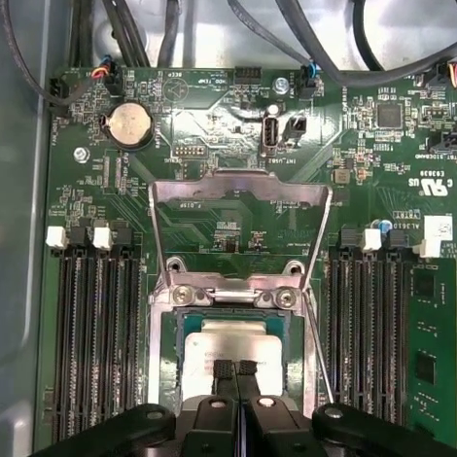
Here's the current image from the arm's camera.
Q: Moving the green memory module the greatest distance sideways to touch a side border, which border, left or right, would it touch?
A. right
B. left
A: B. left
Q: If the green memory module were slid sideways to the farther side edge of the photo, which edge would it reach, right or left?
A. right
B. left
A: B. left
